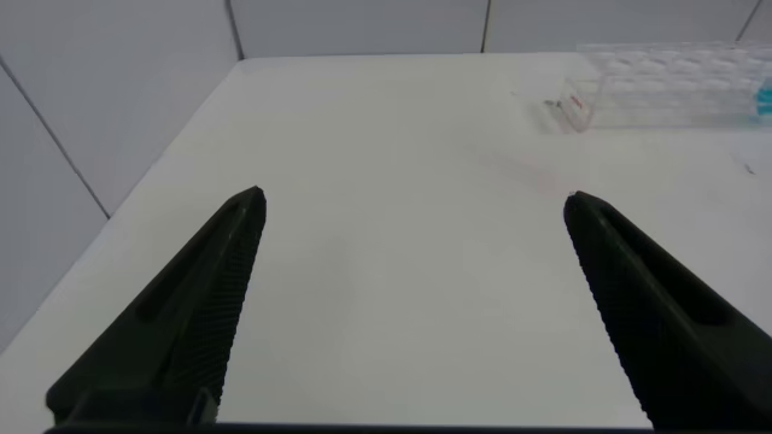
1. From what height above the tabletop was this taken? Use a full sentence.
The lens's height over the tabletop is 233 millimetres.
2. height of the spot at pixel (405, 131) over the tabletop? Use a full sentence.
Relative to the tabletop, the height of the spot at pixel (405, 131) is 0 millimetres.
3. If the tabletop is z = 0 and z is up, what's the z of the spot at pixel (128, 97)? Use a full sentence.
Measured up from the tabletop, the spot at pixel (128, 97) is at 71 millimetres.
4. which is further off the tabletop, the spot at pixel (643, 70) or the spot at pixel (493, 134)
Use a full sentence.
Of the spot at pixel (643, 70) and the spot at pixel (493, 134), the spot at pixel (643, 70) is higher.
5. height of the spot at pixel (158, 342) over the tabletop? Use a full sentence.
Measured up from the tabletop, the spot at pixel (158, 342) is at 173 millimetres.
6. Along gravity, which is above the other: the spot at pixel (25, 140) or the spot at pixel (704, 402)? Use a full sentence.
The one that's higher is the spot at pixel (704, 402).
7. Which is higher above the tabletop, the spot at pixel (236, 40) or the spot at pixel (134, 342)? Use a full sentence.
Of the spot at pixel (236, 40) and the spot at pixel (134, 342), the spot at pixel (134, 342) is higher.
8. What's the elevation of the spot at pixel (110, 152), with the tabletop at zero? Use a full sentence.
The spot at pixel (110, 152) is 45 millimetres above the tabletop.
